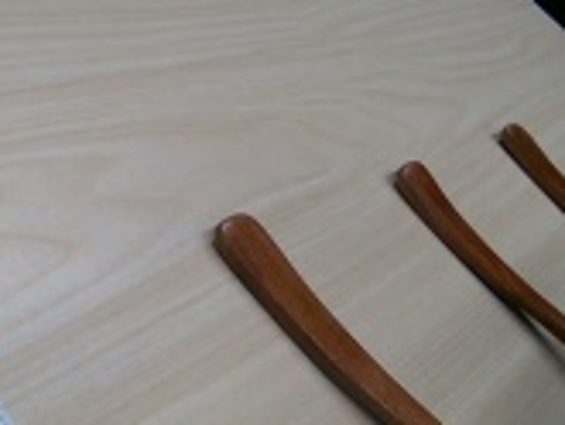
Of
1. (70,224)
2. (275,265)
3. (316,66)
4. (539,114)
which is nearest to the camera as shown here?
(70,224)

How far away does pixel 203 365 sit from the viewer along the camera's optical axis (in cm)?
18.1

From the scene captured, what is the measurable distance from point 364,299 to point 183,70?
4.04 inches

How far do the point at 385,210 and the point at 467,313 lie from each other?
0.046 metres

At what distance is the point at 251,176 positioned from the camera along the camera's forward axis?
9.60 inches

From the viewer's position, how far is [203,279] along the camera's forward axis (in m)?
0.201

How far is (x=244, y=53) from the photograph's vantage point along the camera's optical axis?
0.296 metres

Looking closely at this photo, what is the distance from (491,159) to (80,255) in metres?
0.220

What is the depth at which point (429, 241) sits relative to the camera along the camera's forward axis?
10.83 inches

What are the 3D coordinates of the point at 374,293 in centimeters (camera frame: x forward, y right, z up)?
(23.8, 2.9, -2.6)

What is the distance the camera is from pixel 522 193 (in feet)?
1.119

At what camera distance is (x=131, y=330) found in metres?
0.176

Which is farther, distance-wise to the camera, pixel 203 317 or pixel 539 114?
pixel 539 114

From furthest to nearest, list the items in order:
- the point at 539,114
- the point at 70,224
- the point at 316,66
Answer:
1. the point at 539,114
2. the point at 316,66
3. the point at 70,224

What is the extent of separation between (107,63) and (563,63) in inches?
13.47

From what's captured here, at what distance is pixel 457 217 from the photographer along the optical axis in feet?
0.928

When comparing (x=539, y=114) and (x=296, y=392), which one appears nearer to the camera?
(x=296, y=392)

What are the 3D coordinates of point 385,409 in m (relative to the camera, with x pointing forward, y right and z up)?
(0.195, 0.027, -0.052)

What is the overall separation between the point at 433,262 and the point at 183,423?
5.07 inches

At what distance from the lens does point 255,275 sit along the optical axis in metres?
0.206

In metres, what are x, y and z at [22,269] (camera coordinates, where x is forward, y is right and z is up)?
(0.171, -0.062, -0.013)

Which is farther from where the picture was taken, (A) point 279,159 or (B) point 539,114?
(B) point 539,114
